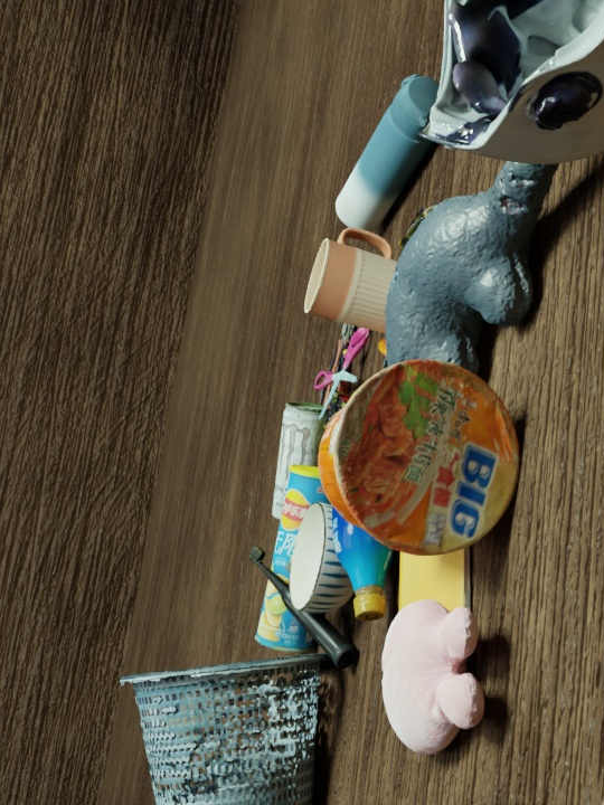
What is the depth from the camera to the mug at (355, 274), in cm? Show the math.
Edges: (364, 230), (341, 323)
True size parallel to the image plane ~ 10.5 cm
Apparent size = sqrt((364 - 341)**2 + (323 - 230)**2) = 96 px
Focal length ~ 1030 px
Distance from the camera = focal length * true size / apparent size = 1030 * 10.5 / 96 = 112.7 cm
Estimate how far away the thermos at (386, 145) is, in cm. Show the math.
Edges: (431, 78), (347, 227)
True size parallel to the image plane ~ 20.0 cm
Apparent size = sqrt((431 - 347)**2 + (227 - 78)**2) = 171 px
Distance from the camera = focal length * true size / apparent size = 1030 * 20.0 / 171 = 120.5 cm
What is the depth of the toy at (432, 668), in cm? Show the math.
Edges: (421, 600), (435, 754)
True size parallel to the image plane ~ 12.2 cm
Apparent size = sqrt((435 - 421)**2 + (754 - 600)**2) = 155 px
Distance from the camera = focal length * true size / apparent size = 1030 * 12.2 / 155 = 81.1 cm
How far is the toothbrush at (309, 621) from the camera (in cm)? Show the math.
Edges: (252, 547), (352, 665)
True size parallel to the image plane ~ 17.0 cm
Apparent size = sqrt((352 - 252)**2 + (665 - 547)**2) = 155 px
Distance from the camera = focal length * true size / apparent size = 1030 * 17.0 / 155 = 113.0 cm
